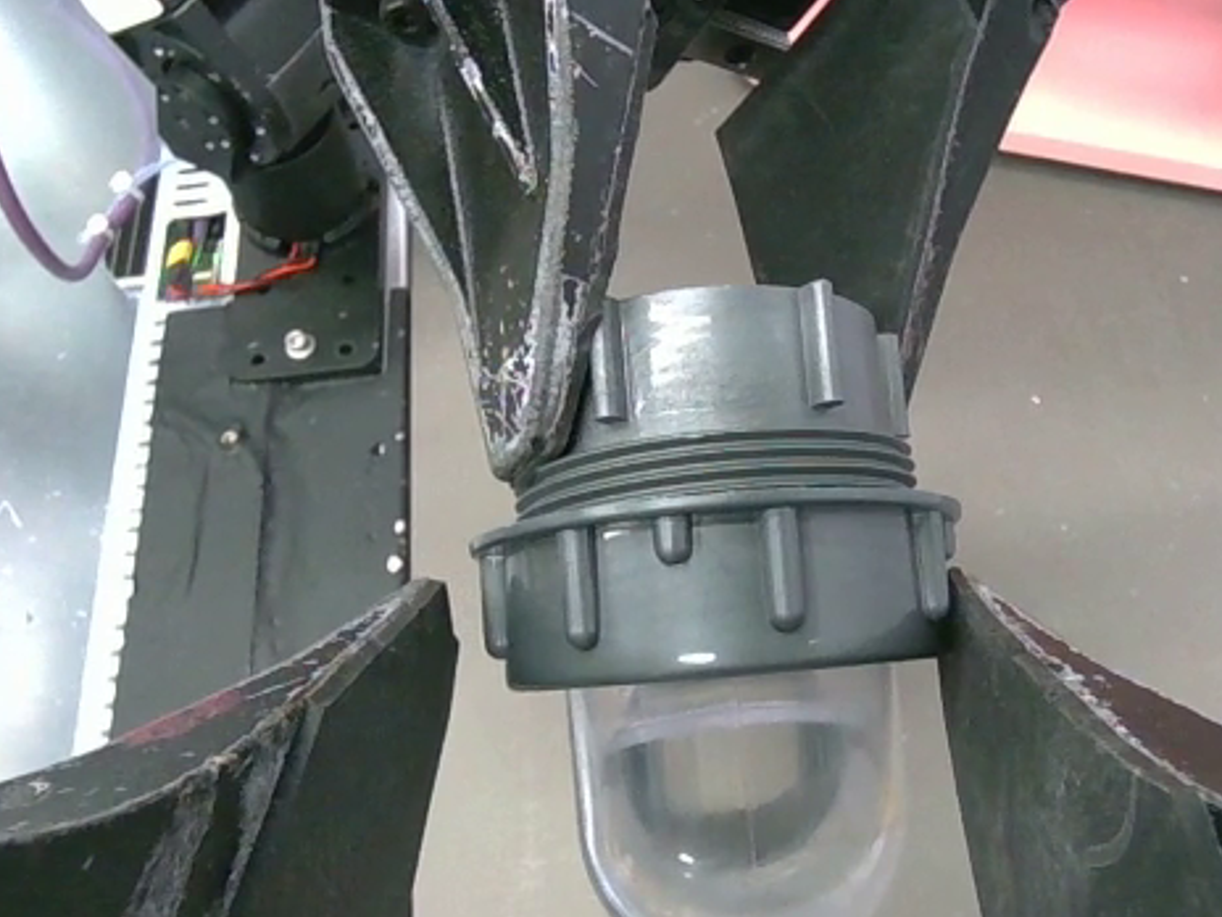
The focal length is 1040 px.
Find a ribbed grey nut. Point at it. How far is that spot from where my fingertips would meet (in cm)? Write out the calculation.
Where the fingertips would meet: at (698, 602), depth ≈ 14.9 cm
Ribbed grey nut: at (733, 520), depth ≈ 12.0 cm
Forward = object depth - fingertip depth = 12.0 - 14.9 = -2.9 cm
Right of the fingertips ≈ 0.5 cm
Down from the fingertips ≈ -1.3 cm
Straight-line distance = sqrt(forward^2 + right^2 + down^2) = sqrt((-2.9)^2 + 0.5^2 + (-1.3)^2) = 3.2 cm
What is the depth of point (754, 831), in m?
0.128
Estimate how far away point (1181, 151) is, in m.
0.508
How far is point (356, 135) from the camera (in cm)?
48.5
